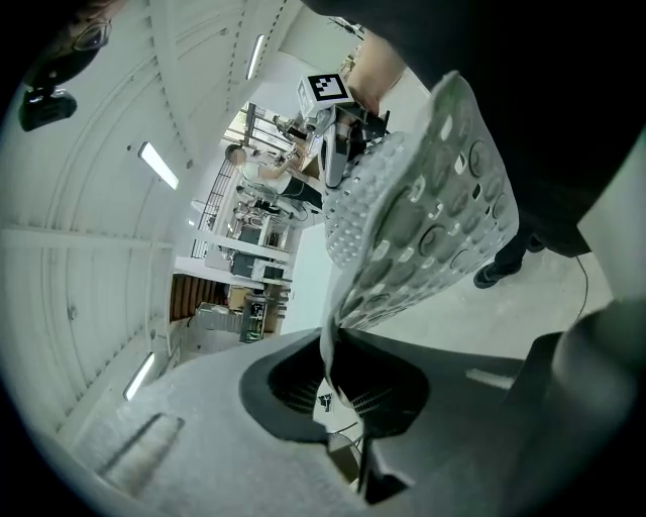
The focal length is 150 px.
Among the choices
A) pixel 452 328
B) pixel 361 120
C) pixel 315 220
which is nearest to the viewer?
pixel 361 120

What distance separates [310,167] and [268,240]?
2.560m

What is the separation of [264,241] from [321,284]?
8.977ft

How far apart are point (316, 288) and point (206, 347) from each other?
208.54 inches

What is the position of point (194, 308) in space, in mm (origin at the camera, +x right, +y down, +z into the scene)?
(-3757, 1544, 3435)

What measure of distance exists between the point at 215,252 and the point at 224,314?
2200 millimetres

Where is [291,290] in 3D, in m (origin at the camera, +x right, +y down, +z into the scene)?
(-0.368, 0.382, 1.589)

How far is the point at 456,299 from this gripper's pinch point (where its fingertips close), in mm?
1094

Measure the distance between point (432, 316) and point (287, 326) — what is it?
133.2 cm

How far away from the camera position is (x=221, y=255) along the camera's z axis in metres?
4.424

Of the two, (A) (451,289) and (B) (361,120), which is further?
(A) (451,289)

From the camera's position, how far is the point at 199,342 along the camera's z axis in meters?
3.693

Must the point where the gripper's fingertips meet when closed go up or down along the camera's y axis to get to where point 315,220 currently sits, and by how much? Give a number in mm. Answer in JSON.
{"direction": "up", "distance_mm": 750}

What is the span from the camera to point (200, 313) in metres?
2.920

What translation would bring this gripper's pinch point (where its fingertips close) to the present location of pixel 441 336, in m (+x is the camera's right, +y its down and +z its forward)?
(0.755, 0.487, 0.676)

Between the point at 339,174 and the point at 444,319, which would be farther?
the point at 444,319

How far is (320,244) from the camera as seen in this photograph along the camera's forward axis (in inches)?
51.49

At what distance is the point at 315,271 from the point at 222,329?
3571mm

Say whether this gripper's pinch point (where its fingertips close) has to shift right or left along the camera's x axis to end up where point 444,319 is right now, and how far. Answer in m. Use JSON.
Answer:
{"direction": "right", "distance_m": 0.774}

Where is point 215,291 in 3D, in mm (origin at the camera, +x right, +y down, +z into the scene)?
(-3584, 1195, 4269)

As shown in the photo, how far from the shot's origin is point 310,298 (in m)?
1.258

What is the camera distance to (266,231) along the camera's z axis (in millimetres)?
3390

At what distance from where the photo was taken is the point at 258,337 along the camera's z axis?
3436 mm

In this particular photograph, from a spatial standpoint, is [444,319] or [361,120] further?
[444,319]

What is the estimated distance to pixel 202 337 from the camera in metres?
3.855

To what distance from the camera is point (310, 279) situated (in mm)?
1326

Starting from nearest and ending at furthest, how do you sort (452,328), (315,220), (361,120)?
1. (361,120)
2. (452,328)
3. (315,220)
